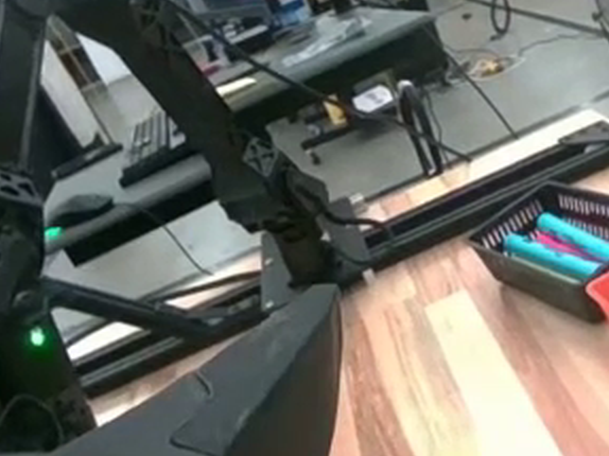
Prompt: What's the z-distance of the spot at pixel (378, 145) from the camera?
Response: The estimated depth of the spot at pixel (378, 145) from the camera is 3675 millimetres.

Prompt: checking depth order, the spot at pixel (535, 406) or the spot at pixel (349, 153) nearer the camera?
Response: Of the spot at pixel (535, 406) and the spot at pixel (349, 153), the shallower in depth is the spot at pixel (535, 406).

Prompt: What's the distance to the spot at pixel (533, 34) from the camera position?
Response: The estimated depth of the spot at pixel (533, 34) from the camera is 4167 millimetres.

